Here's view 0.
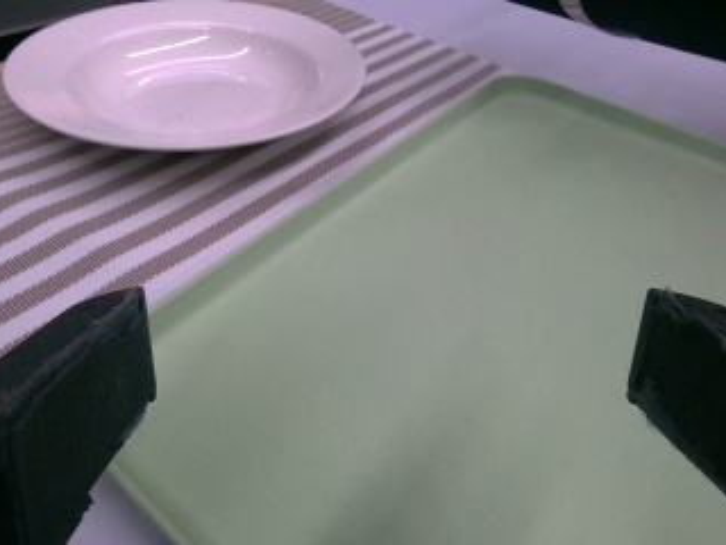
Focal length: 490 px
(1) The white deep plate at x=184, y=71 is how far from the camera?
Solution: 14 inches.
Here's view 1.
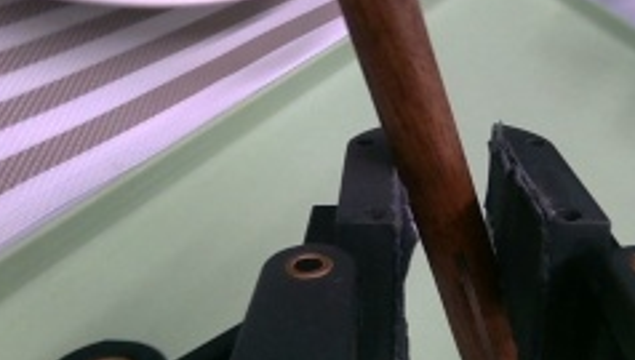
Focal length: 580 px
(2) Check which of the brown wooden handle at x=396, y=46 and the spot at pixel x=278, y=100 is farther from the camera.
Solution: The spot at pixel x=278, y=100.
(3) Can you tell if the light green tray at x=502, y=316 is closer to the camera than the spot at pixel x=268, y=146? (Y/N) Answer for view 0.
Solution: Y.
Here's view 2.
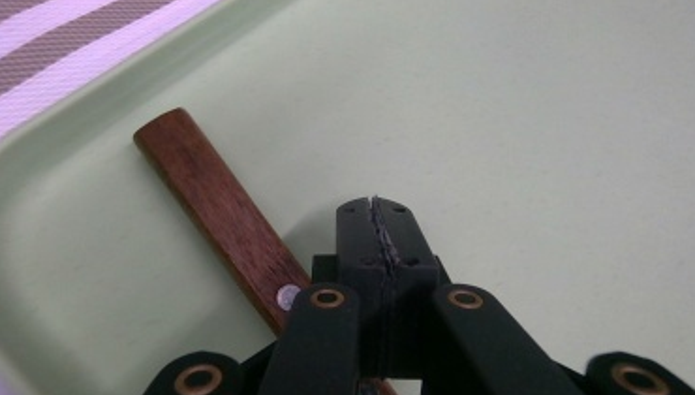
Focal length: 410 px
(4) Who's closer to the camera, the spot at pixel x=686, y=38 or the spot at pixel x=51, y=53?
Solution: The spot at pixel x=51, y=53.
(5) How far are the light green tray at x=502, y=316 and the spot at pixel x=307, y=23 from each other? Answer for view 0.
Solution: 11 inches.
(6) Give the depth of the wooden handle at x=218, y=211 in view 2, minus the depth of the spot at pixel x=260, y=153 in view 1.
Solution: -5 inches.
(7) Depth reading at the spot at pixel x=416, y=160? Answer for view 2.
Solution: 5 inches.
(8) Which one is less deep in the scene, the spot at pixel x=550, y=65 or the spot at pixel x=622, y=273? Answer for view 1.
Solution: The spot at pixel x=622, y=273.
